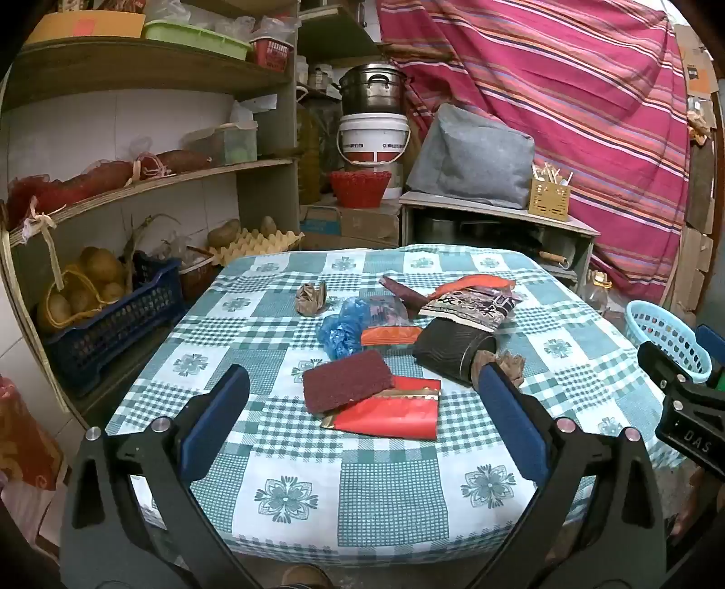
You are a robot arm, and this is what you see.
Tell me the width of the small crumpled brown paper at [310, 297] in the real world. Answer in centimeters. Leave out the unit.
4
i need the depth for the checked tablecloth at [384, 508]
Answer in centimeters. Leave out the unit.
16
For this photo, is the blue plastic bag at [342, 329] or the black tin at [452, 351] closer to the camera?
black tin
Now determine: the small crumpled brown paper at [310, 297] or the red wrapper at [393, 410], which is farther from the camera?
small crumpled brown paper
